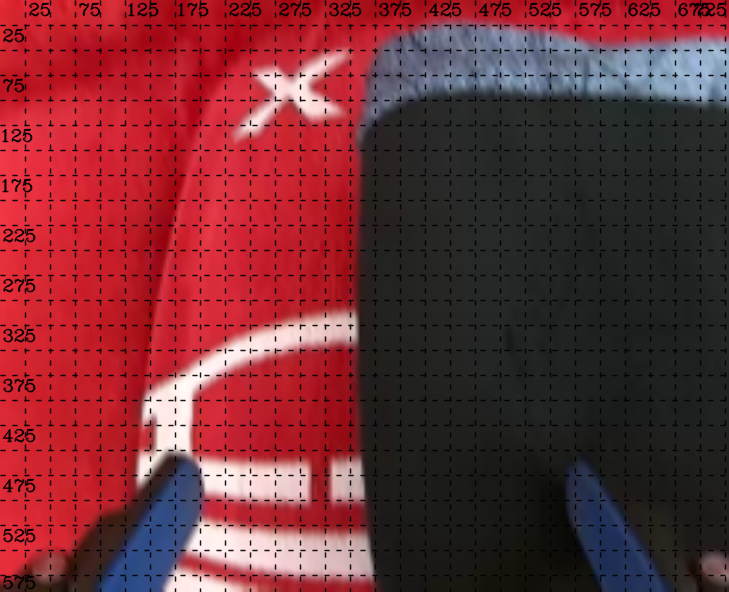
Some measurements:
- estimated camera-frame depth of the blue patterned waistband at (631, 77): 14.9 cm
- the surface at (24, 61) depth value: 26.4 cm
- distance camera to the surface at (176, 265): 26.5 cm
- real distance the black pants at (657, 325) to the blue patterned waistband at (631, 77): 8.6 cm
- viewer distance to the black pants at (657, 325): 13.0 cm
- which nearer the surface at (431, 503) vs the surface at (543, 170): the surface at (431, 503)
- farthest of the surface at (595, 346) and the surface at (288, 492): the surface at (288, 492)
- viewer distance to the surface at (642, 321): 13.1 cm
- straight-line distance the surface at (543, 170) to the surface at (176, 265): 19.5 cm
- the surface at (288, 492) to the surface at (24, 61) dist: 31.0 cm
